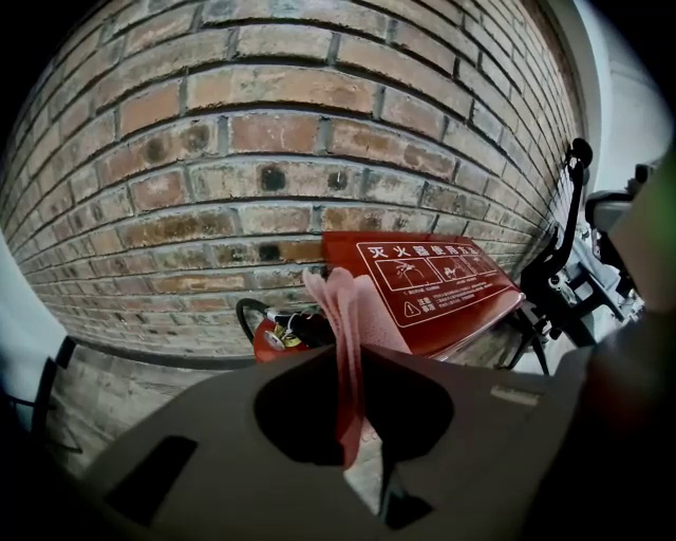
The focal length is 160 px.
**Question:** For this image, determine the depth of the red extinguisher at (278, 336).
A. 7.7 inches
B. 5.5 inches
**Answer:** A

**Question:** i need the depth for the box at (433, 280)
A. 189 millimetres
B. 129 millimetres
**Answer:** A

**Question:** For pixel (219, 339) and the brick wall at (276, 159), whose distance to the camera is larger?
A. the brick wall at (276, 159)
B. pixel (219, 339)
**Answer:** B

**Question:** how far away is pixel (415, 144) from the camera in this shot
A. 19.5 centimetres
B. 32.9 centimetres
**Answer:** A

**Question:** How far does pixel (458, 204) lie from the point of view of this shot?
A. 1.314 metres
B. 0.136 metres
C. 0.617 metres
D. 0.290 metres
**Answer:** D

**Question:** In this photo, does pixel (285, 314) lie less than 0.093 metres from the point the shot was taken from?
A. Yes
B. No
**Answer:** B

